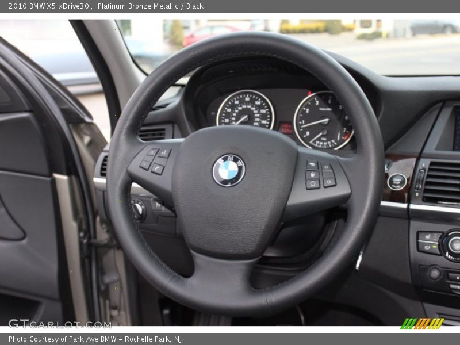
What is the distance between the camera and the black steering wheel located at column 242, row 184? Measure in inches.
42.6 inches
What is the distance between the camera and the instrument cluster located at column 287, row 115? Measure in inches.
53.2 inches
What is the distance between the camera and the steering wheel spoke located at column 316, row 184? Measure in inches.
42.4 inches
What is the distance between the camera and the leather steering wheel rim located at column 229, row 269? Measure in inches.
42.4 inches
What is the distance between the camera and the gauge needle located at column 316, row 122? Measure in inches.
51.7 inches
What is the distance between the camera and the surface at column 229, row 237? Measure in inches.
42.4 inches
